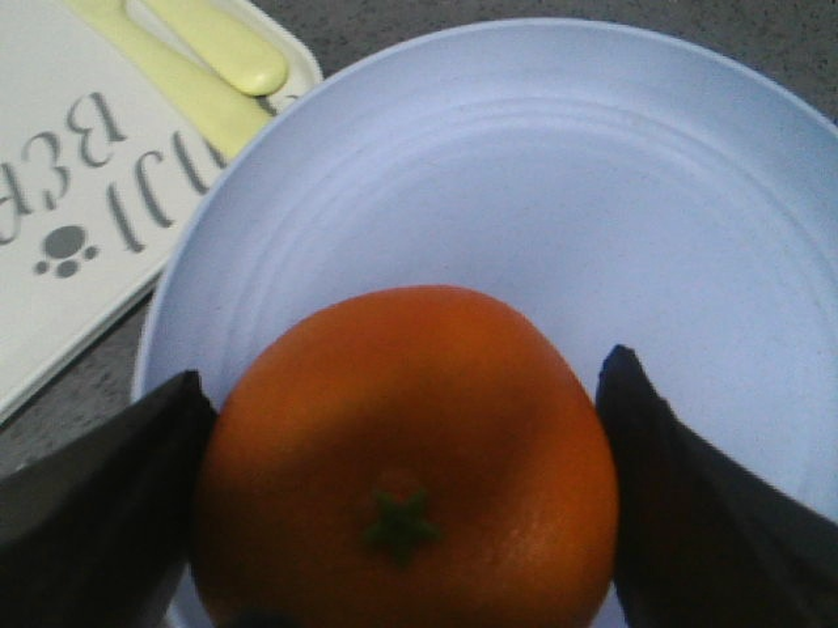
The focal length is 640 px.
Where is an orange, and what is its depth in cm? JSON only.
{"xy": [409, 470], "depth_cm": 8.9}
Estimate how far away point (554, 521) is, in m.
0.087
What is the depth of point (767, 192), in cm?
20.4
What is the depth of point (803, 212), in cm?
20.0
